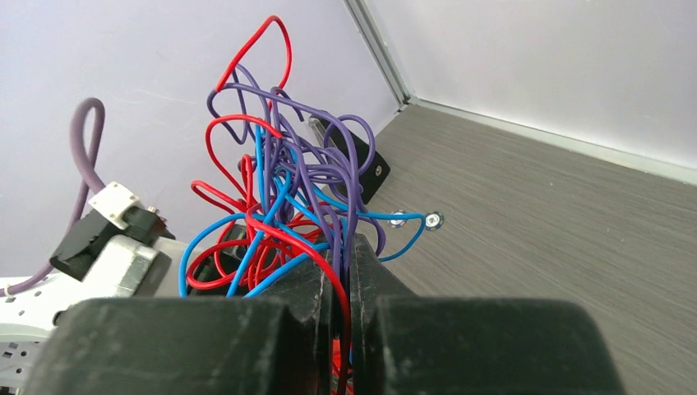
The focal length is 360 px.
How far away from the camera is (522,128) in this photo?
657 mm

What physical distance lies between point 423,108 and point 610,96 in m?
0.408

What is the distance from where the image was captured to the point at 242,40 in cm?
70.1

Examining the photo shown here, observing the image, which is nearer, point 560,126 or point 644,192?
point 644,192

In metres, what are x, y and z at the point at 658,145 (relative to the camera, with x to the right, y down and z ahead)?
(0.430, -0.075, 0.490)

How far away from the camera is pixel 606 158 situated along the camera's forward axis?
1.755 ft

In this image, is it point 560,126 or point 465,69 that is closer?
point 560,126

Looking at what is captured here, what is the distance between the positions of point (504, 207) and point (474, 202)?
5.2 centimetres

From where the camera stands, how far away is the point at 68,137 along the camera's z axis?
0.618 meters

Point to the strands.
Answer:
(279, 189)

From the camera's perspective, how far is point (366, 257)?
0.363 ft

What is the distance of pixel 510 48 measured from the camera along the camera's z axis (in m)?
0.566

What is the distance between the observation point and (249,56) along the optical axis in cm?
71.9

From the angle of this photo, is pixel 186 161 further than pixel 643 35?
Yes

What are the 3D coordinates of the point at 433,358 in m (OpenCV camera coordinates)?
(0.007, 0.014, 0.031)

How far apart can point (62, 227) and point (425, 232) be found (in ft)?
2.235

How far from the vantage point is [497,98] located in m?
0.675

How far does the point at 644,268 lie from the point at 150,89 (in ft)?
2.671
